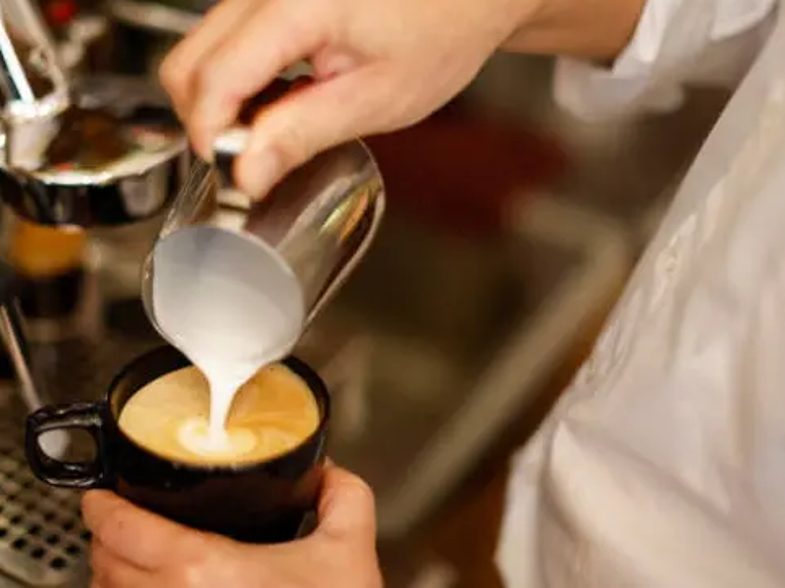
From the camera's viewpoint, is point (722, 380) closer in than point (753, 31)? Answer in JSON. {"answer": true}
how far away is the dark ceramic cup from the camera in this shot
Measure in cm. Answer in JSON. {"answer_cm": 78.5}
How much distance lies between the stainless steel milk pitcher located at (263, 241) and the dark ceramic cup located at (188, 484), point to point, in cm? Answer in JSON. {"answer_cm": 10.2}
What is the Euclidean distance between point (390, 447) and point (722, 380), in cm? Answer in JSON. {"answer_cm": 32.2}
